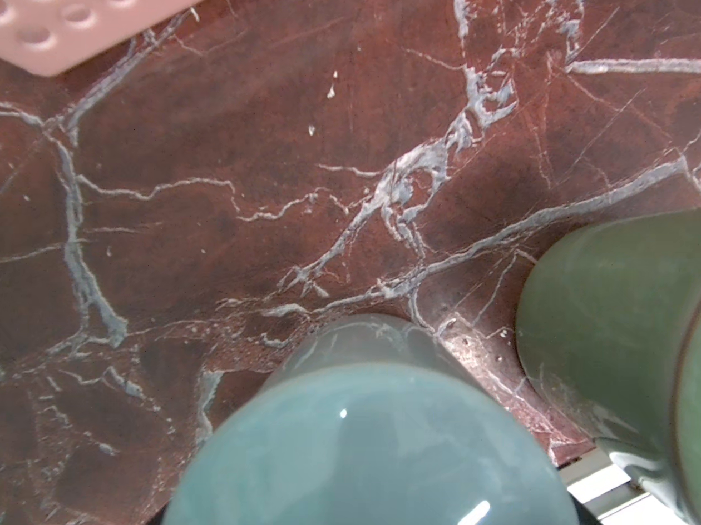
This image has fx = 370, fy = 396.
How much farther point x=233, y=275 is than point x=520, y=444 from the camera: 8.9 cm.
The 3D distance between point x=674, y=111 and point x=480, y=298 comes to 10.4 cm.
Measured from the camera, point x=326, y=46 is 14.8 cm away.
